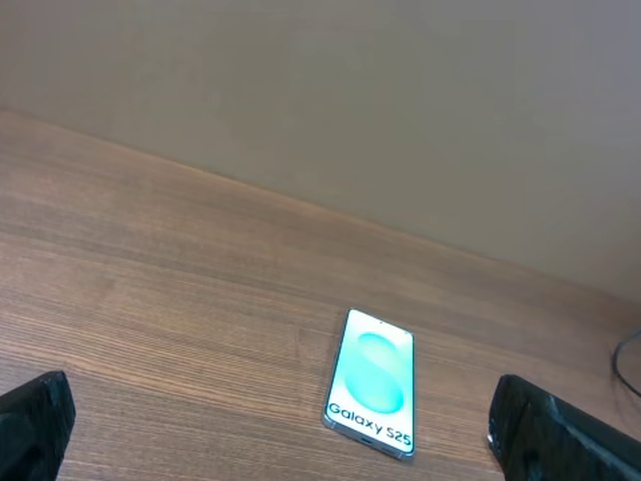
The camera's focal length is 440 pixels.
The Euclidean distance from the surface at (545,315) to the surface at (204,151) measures 0.51 m.
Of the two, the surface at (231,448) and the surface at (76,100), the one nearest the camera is the surface at (231,448).
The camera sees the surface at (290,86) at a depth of 0.55 m.
